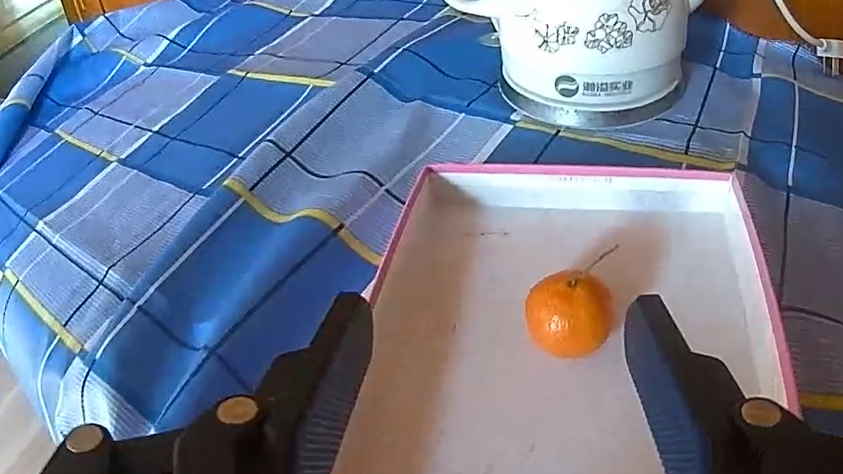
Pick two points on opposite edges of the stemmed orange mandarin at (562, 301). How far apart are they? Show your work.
Real size ≈ 4.1 cm
Endpoints: (525, 300), (615, 303)
Apparent size = √((615 - 525)² + (303 - 300)²) = 90 px
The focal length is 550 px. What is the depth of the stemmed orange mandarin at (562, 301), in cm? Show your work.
Depth = focal length × real size / apparent size = 550 × 4.1 / 90 = 25.1 cm
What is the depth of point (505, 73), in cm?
44.1
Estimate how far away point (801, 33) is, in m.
0.41
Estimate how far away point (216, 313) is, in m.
0.25
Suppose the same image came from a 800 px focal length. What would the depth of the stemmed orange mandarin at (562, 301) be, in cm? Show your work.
Depth = focal length × real size / apparent size = 800 × 4.1 / 90 = 36.4 cm
